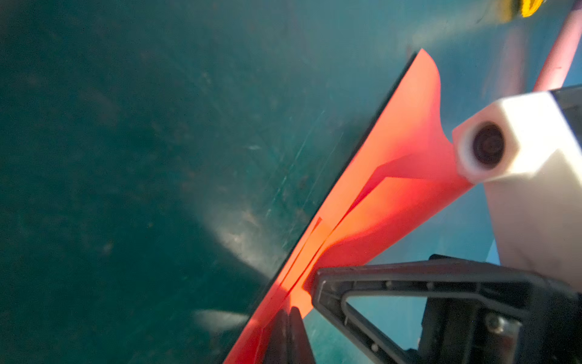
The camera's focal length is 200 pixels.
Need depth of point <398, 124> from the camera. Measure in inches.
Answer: I'd say 4.4 in.
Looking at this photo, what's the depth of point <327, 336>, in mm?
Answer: Looks like 123 mm.
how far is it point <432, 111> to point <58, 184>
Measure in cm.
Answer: About 17.1 cm, straight-line.
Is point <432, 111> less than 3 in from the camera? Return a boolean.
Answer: false
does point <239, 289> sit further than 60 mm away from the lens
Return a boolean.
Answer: true
